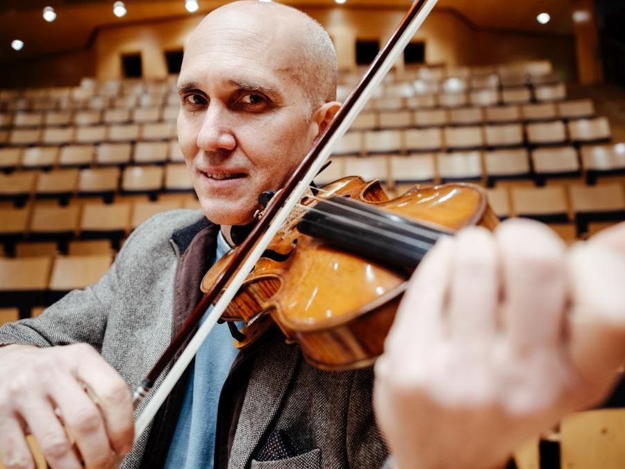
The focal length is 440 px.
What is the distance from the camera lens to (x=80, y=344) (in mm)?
434

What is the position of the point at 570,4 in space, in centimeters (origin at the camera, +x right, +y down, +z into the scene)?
(352, -313, 586)

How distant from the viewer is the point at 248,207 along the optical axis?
0.62 m

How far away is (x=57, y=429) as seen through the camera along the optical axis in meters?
0.39

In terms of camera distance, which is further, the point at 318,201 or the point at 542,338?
the point at 318,201

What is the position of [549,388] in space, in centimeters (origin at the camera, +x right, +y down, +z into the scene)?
(13, 8, 23)

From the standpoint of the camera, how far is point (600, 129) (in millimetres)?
3527

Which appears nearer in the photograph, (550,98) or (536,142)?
(536,142)

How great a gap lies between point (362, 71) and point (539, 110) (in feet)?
7.83

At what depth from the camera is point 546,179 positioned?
316 centimetres

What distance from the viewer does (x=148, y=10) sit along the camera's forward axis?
6.62m

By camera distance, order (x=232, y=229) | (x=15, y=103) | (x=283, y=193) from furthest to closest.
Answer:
(x=15, y=103) → (x=232, y=229) → (x=283, y=193)

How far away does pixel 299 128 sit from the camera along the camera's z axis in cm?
64

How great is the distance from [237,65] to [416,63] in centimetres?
690

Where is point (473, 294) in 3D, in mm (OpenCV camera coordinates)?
(89, 33, 239)

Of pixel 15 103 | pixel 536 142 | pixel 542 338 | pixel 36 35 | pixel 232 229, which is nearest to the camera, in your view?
pixel 542 338

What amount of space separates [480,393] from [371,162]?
125 inches

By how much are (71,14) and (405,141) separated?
5.87 m

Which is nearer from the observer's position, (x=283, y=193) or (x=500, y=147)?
(x=283, y=193)

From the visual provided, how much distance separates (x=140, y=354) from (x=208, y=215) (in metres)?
0.24

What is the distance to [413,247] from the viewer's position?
395mm

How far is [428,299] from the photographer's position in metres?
0.25

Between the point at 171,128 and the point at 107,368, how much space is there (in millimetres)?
4250
